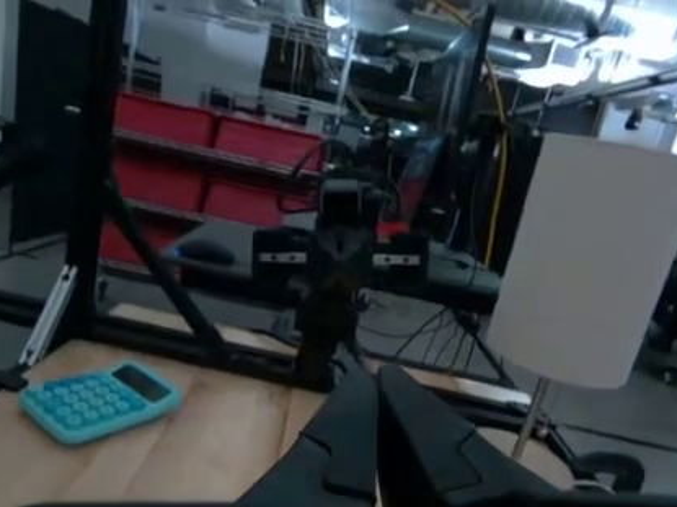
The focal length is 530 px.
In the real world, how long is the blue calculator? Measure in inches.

6.1 inches

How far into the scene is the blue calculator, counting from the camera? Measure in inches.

22.2 inches

